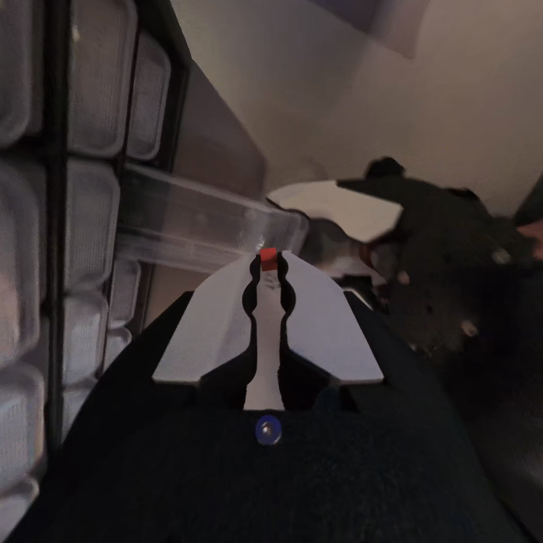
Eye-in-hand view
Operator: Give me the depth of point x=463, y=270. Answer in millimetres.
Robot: Depth: 118 millimetres.
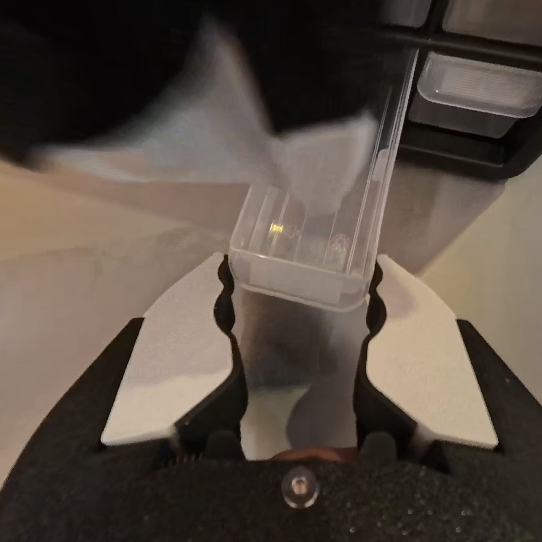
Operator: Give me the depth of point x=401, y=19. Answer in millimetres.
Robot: Depth: 123 millimetres.
